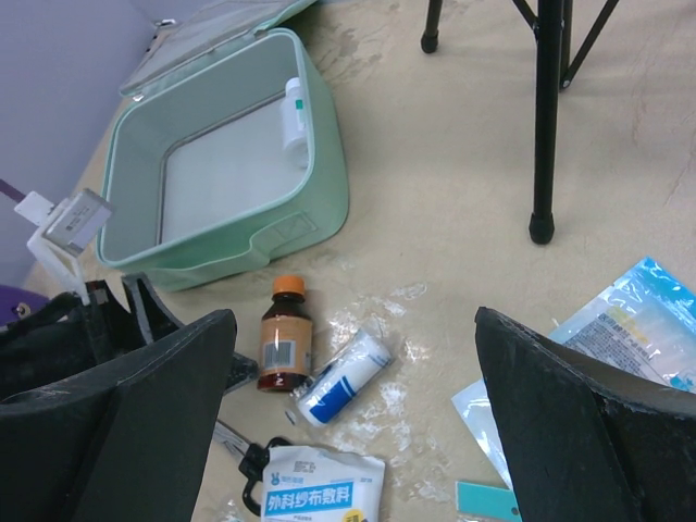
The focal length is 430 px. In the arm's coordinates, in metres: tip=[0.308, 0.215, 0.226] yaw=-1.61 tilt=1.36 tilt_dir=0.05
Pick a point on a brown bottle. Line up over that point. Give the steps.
Brown bottle: at (286, 323)
Where the gripper would land: (463, 404)
Offset right in the image ≈ -0.132 m
Offset up in the image ≈ 0.069 m
Image right, in the arm's axes = (cos(yaw), sin(yaw)) = (cos(-1.61), sin(-1.61)) = (-0.039, -0.999)
Image up, in the arm's axes = (-sin(yaw), cos(yaw)) = (0.999, -0.039)
Move = offset right × image right + offset up × image up = -0.132 × (-0.039, -0.999) + 0.069 × (0.999, -0.039) = (0.074, 0.129) m
New position = tip + move = (0.308, 0.215) + (0.074, 0.129) = (0.382, 0.344) m
Length of the move = √(0.074² + 0.129²) = 0.149 m
Lined up to begin with (within 0.02 m)? 0.149 ≥ 0.02, so no
